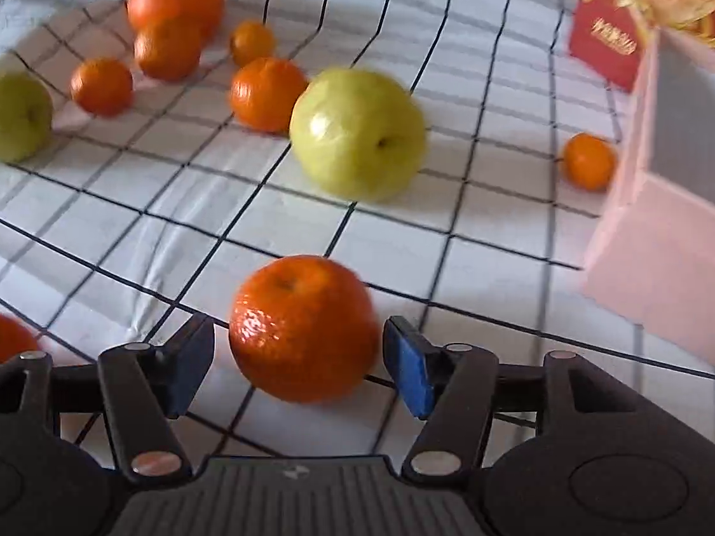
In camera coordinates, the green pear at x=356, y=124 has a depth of 7.3 inches.
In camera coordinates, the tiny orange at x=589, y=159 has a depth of 8.1 inches.
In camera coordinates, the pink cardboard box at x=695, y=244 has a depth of 4.9 inches.
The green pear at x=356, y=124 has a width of 2.3 inches.
